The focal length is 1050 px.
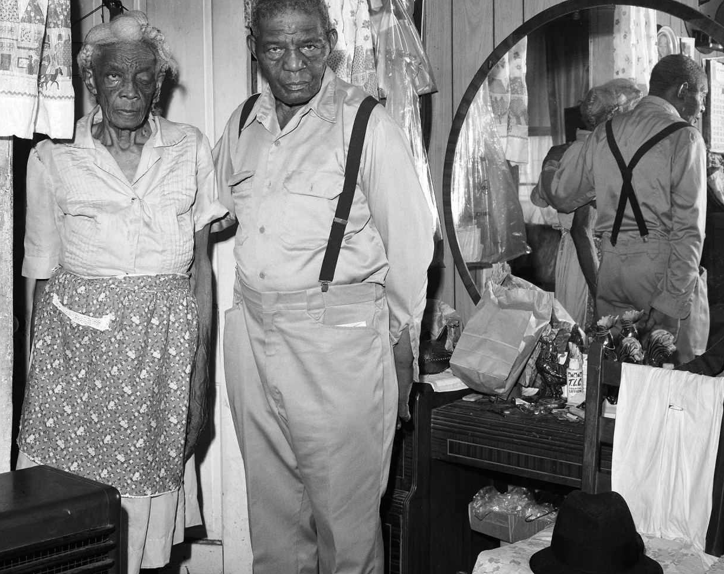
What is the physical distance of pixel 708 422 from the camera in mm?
2646

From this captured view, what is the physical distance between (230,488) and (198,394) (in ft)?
2.74

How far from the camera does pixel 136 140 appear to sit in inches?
115

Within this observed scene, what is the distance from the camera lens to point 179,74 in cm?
377

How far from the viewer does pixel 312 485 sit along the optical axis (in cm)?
273

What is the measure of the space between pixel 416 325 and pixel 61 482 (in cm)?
97

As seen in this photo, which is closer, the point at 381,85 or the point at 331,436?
the point at 331,436

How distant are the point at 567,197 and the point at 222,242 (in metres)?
1.22

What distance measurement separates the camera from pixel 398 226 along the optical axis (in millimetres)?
2723

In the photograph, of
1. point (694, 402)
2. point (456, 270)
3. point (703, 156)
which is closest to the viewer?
point (694, 402)

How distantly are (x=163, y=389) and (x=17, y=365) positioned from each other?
986 millimetres

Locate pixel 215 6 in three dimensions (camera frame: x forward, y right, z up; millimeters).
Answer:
(3672, -504, 967)

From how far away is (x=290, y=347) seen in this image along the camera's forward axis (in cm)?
269

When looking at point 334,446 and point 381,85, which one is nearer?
point 334,446

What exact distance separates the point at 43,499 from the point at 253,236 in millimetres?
854

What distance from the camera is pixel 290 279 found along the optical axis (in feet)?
8.83

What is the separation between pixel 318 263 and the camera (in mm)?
2698

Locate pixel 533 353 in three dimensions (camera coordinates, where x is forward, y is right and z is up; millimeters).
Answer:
(3445, 566, -220)

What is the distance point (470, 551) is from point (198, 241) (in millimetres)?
1452

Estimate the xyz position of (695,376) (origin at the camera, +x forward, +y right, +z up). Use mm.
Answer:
(2704, 872, -235)

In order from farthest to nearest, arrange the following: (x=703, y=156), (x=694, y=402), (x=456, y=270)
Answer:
1. (x=456, y=270)
2. (x=703, y=156)
3. (x=694, y=402)

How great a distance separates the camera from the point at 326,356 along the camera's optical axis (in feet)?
8.77

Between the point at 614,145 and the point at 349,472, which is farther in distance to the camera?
the point at 614,145
